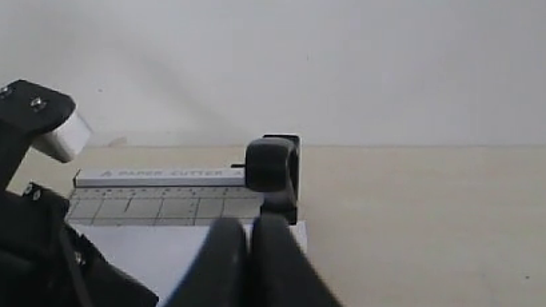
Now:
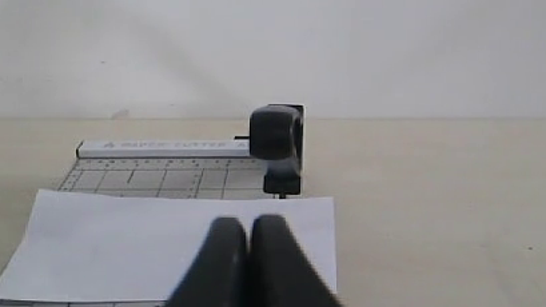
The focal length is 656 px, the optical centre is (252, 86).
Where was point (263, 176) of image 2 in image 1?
[259, 206]
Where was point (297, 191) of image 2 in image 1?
[293, 221]
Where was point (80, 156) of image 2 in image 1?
[77, 185]
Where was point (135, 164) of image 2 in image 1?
[132, 193]
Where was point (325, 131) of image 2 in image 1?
[321, 159]
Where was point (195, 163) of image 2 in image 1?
[192, 192]
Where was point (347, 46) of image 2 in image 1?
[343, 74]
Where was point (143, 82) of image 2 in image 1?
[140, 110]
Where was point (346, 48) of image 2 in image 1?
[341, 76]
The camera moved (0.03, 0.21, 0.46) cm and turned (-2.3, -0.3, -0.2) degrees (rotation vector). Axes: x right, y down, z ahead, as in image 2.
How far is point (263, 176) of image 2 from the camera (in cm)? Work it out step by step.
Same point in image 1: (259, 206)
Lens distortion: small
With the camera's turn undone = (259, 206) rotated by (2.3, 0.3, 0.2) degrees = (262, 179)
Shift in y = 179 - 176 = 3 px, too small to triangulate
Depth ≈ 51.8 cm
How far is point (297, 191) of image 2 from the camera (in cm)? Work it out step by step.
Same point in image 1: (293, 221)
Lens distortion: small
With the camera's turn undone = (293, 221) rotated by (2.3, 0.3, 0.2) degrees = (296, 194)
Shift in y = 194 - 191 = 3 px, too small to triangulate
Depth ≈ 49.3 cm
